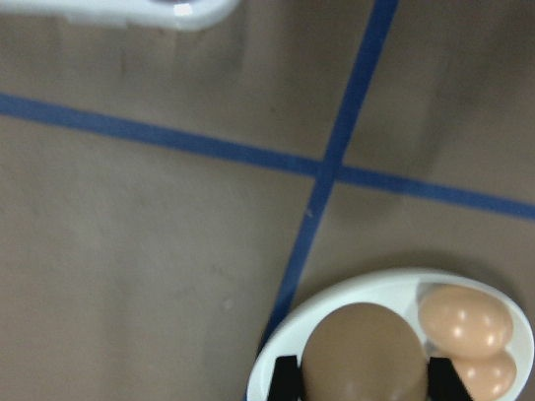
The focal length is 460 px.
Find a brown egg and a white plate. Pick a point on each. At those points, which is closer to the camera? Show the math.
Brown egg: at (365, 360), depth: about 13.4 cm
White plate: at (397, 290), depth: about 26.4 cm
Comparison: 13.4 < 26.4
Answer: brown egg
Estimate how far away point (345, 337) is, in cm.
14.0
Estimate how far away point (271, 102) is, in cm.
20.7
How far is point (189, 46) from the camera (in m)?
0.190
